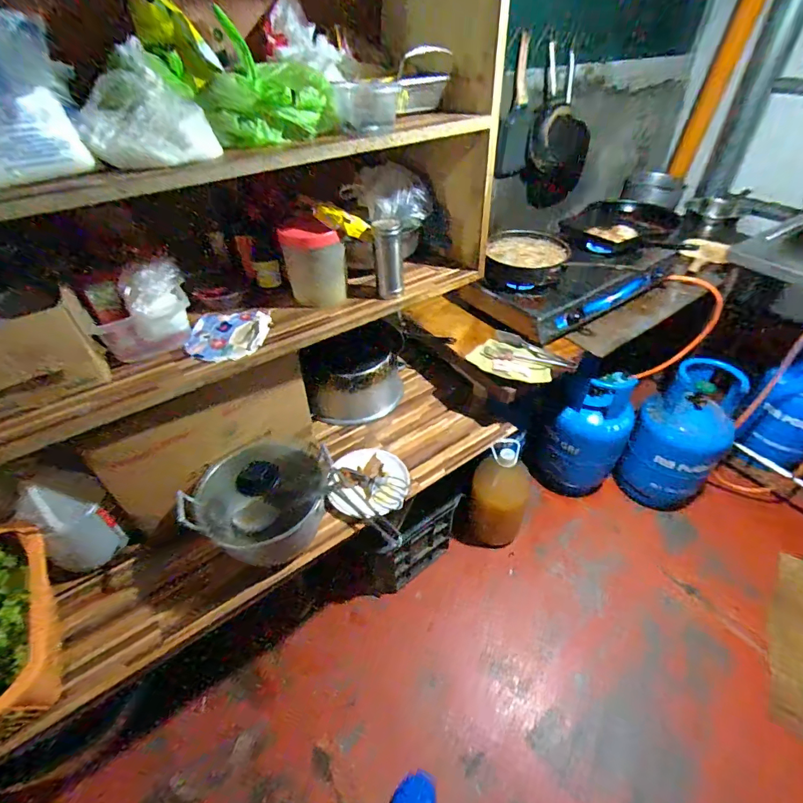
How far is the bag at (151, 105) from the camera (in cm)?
59.6
